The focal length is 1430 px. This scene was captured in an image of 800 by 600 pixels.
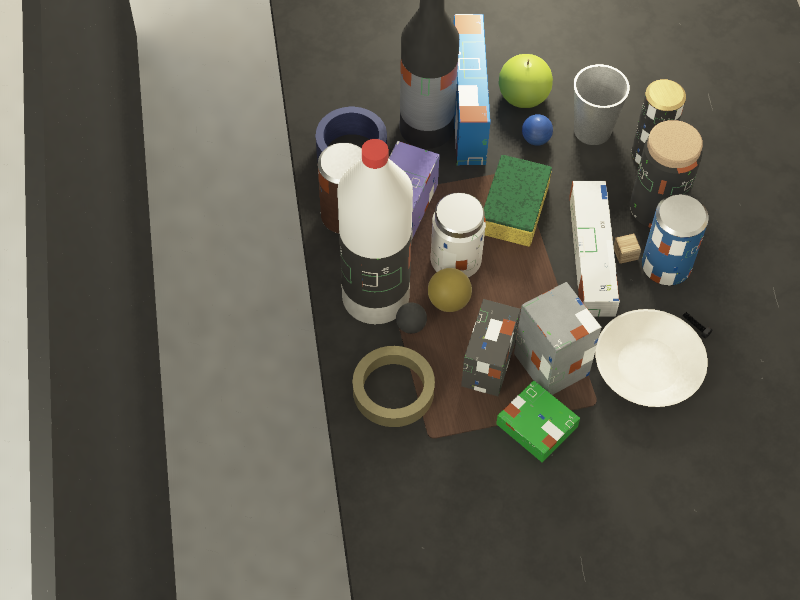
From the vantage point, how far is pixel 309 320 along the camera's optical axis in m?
2.570

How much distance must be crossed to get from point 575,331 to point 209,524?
0.908 metres

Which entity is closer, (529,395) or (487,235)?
(529,395)

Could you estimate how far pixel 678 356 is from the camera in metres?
1.822

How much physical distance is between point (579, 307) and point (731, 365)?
0.795 feet

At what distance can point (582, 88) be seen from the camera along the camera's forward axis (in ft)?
6.476

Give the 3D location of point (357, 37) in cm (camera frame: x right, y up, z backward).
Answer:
(-6.2, 38.5, -210.1)

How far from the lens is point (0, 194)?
270.6cm

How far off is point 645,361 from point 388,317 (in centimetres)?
33.2

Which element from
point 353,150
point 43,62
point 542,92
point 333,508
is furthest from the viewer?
point 333,508

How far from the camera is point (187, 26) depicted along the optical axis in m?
2.930

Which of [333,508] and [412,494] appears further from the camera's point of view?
[333,508]

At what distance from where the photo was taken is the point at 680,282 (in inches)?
73.94

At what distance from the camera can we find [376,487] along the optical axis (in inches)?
68.05

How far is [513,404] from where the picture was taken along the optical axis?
5.762 feet

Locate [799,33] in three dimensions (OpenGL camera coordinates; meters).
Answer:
(0.590, 0.394, -2.115)

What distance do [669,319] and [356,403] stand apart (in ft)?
1.362
